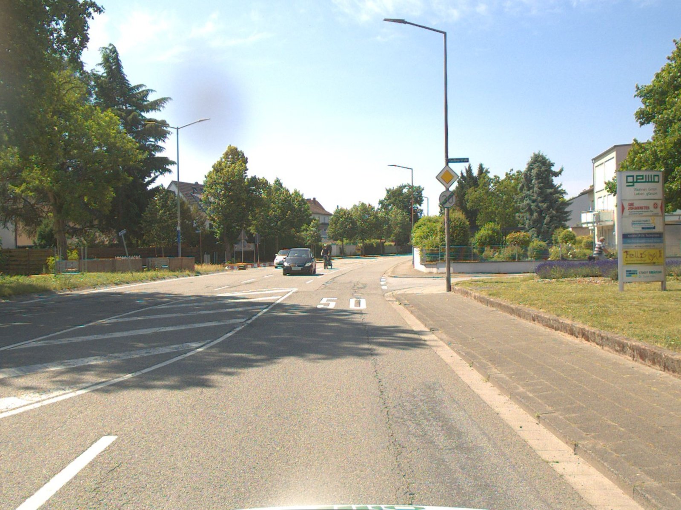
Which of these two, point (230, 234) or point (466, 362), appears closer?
point (466, 362)

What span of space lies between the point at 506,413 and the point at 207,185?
6328cm

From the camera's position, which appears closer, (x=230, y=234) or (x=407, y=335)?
(x=407, y=335)

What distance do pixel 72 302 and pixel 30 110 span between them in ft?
18.7

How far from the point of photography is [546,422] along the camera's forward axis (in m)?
6.37

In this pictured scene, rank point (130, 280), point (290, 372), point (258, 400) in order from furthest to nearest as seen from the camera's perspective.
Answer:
point (130, 280) > point (290, 372) > point (258, 400)

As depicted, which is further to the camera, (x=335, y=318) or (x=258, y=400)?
(x=335, y=318)

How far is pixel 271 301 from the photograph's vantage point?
71.2 feet

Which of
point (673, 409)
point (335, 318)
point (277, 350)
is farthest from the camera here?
point (335, 318)

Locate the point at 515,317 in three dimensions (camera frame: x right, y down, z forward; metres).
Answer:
(3.75, 1.28, 14.76)

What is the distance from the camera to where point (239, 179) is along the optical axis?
65056 millimetres

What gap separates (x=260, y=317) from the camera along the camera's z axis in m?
16.4

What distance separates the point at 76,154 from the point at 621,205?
35266 mm

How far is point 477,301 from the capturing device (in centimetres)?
1905

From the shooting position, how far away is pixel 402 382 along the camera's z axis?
8336 millimetres

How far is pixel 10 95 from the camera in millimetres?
20130

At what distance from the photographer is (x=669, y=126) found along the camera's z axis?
22331 millimetres

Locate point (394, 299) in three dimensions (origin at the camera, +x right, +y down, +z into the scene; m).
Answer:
(1.85, 1.46, 23.66)

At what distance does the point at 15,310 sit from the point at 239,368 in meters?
12.0

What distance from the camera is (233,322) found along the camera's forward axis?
15.1 metres

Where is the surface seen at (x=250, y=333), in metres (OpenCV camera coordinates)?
(-1.71, 1.43, 13.07)

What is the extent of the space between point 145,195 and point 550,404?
5938 centimetres

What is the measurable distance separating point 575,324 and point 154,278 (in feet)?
89.3
